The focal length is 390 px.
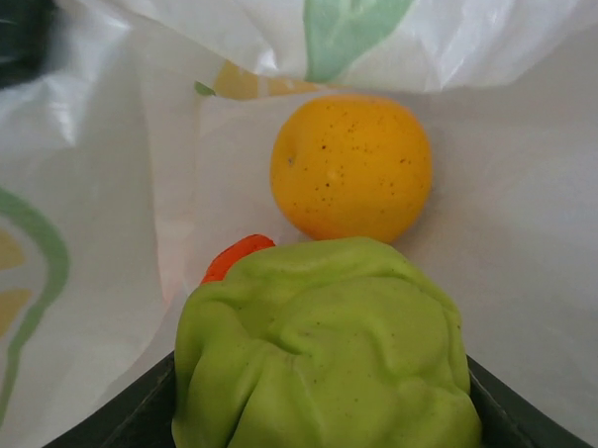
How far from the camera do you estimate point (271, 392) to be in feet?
0.205

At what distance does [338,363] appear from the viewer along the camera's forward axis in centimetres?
6.5

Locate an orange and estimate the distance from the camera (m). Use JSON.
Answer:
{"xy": [351, 167], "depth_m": 0.154}

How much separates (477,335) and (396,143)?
8.9 cm

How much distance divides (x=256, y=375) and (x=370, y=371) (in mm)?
19

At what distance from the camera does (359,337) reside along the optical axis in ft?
0.225

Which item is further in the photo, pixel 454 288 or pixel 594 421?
pixel 454 288

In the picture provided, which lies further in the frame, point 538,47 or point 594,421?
point 538,47

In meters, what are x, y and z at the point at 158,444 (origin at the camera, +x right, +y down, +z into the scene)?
(-0.024, 0.038, 0.066)

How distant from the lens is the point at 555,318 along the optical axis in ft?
0.500

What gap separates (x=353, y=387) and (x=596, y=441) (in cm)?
12.3

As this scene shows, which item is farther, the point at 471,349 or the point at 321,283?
the point at 471,349

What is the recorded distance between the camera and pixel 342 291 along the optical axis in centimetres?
7.7

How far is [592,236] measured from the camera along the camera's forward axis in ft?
0.530

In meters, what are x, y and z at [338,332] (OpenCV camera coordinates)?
(0.007, 0.020, 0.070)

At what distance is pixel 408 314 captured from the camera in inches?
2.90

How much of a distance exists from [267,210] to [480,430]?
210 millimetres

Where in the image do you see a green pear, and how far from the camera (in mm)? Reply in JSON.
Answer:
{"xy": [325, 352], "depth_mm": 67}

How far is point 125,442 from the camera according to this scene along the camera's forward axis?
0.185 ft
